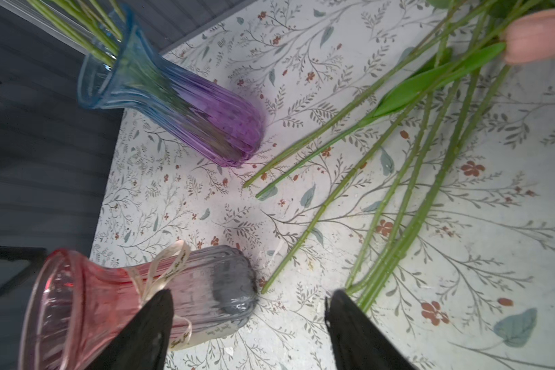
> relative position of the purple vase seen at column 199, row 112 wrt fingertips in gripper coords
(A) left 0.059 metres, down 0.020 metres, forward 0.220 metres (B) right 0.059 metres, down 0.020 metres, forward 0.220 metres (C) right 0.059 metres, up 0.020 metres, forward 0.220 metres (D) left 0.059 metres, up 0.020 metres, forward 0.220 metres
(D)
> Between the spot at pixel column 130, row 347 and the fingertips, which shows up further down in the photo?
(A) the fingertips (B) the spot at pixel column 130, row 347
(B)
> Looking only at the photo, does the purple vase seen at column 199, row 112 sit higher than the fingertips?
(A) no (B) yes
(B)
